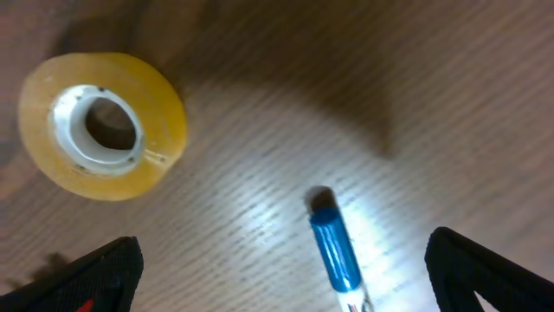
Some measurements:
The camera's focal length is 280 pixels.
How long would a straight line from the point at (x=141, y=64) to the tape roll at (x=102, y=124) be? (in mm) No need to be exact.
34 mm
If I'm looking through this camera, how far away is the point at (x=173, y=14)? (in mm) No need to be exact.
102 mm
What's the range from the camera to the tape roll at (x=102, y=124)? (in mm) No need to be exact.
117 mm
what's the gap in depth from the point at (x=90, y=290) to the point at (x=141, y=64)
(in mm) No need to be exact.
33 mm
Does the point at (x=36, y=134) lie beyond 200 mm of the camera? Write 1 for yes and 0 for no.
0
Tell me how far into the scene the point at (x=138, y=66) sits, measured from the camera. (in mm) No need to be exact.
101 mm
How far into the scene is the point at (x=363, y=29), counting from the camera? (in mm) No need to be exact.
102 mm
